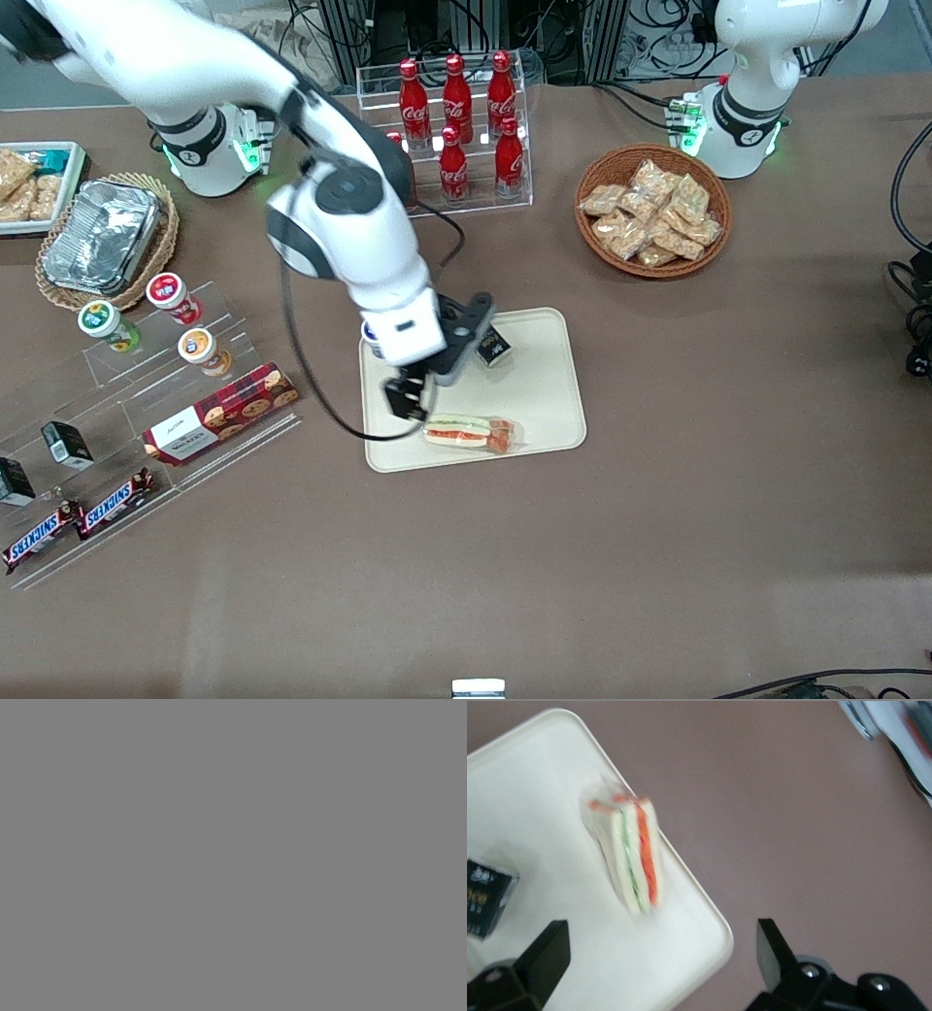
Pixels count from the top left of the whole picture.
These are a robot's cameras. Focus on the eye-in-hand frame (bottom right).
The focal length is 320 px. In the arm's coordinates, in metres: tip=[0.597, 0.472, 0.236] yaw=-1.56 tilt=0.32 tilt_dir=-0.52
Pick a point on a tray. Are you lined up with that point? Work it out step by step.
Tray: at (525, 804)
Spot straight below the gripper: (648, 885)
Offset right in the image ≈ -0.145 m
Offset up in the image ≈ 0.098 m
Image right, in the arm's axes = (cos(yaw), sin(yaw)) = (cos(-1.56), sin(-1.56)) = (0.011, -1.000)
Image up, in the arm's axes = (-sin(yaw), cos(yaw)) = (1.000, 0.011)
Move = offset right × image right + offset up × image up = -0.145 × (0.011, -1.000) + 0.098 × (1.000, 0.011) = (0.096, 0.146) m
Goal = tip + move = (0.597, 0.472) + (0.096, 0.146) = (0.693, 0.618) m
Length of the move = √(0.096² + 0.146²) = 0.175 m
Lined up (within 0.02 m)? 0.175 ≥ 0.02, so no
